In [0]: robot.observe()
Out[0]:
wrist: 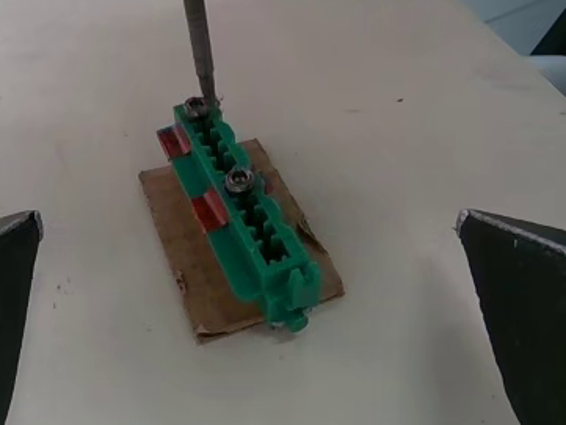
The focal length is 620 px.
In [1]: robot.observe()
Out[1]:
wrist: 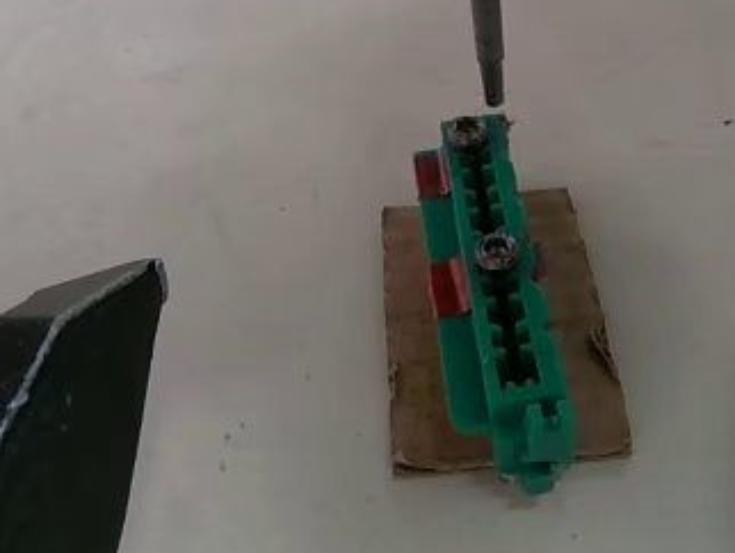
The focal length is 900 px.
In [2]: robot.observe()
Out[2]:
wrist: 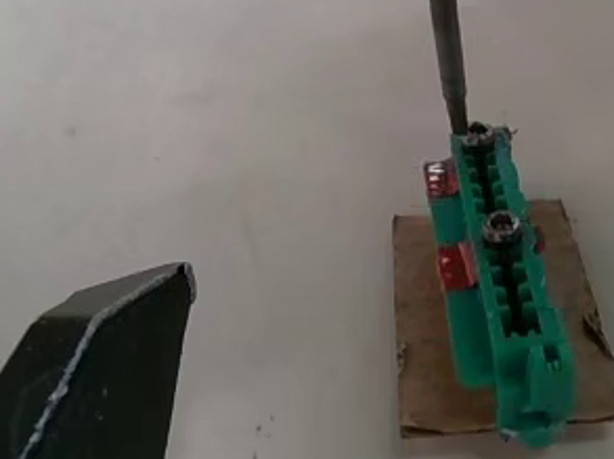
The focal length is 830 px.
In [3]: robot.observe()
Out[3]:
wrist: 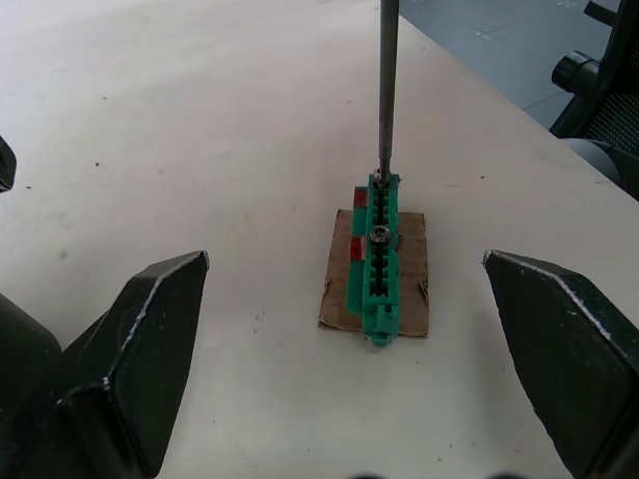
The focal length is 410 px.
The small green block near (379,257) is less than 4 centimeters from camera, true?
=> no
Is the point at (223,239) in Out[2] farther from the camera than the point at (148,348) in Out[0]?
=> yes
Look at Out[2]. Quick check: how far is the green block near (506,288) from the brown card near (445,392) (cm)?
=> 1.8 centimeters
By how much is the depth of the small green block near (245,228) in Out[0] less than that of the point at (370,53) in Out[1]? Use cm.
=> 4.8 centimeters
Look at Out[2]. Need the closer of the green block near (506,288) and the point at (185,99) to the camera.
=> the green block near (506,288)
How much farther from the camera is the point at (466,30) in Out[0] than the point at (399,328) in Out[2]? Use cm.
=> 4.6 centimeters
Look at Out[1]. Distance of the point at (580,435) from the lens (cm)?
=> 10.4 centimeters
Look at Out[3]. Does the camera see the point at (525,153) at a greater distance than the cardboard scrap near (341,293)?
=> yes
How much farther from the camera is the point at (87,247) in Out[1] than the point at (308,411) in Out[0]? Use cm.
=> 3.4 centimeters
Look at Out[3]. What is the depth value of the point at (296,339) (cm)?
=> 10.5 centimeters
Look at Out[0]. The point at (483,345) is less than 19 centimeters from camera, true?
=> yes
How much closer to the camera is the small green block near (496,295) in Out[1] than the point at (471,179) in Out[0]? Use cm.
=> 2.5 centimeters
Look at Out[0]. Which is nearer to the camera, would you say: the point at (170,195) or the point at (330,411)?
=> the point at (330,411)
